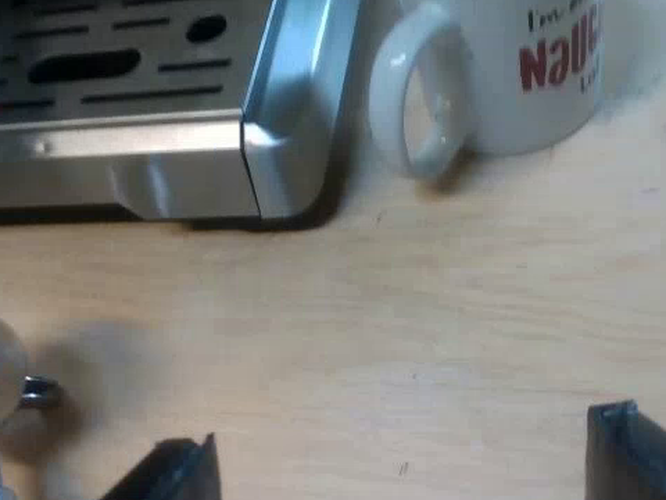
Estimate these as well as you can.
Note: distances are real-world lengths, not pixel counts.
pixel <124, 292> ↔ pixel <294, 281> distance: 80 mm.
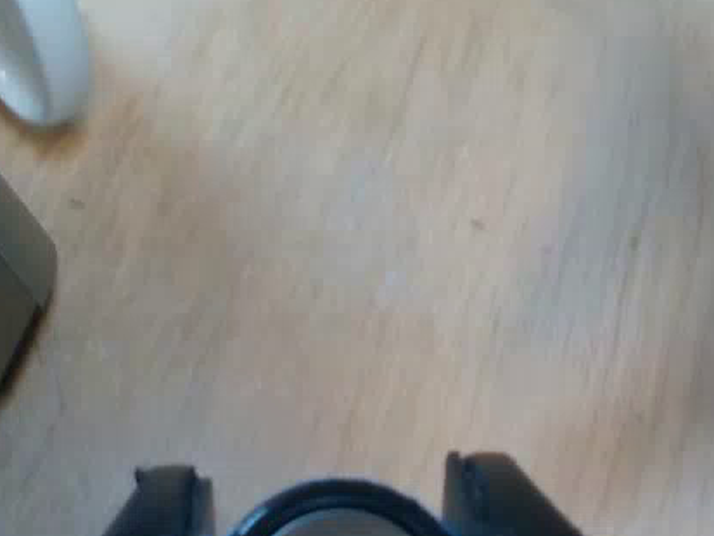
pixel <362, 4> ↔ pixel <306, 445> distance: 164 mm.
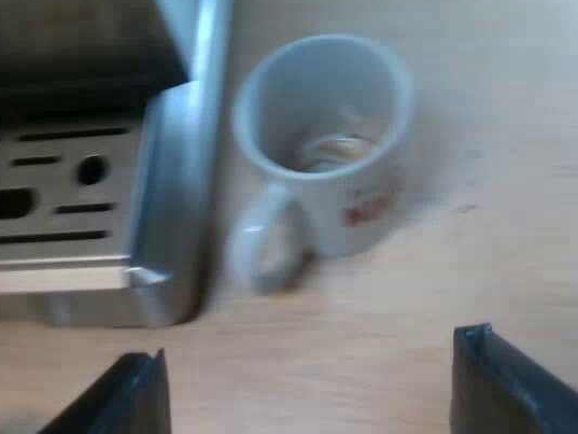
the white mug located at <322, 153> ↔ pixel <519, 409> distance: 306 mm.
